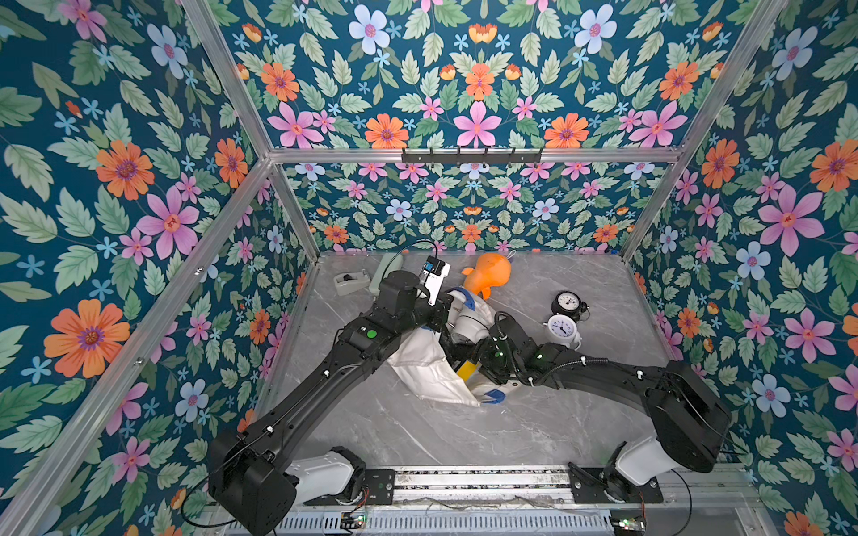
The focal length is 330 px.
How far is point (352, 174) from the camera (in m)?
1.01
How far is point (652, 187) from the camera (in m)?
1.05
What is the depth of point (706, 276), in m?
0.89
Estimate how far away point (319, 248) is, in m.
1.27
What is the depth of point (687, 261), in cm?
95.7
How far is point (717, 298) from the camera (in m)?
0.86
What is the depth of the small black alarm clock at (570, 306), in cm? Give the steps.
Edge pixels: (553, 301), (588, 310)
Real size ≈ 12.0 cm
Size in pixels = √((588 - 553)² + (310 - 301)²) = 36 px
Depth = focal length × real size / size in pixels = 330 × 12.0 / 36 = 110.0 cm
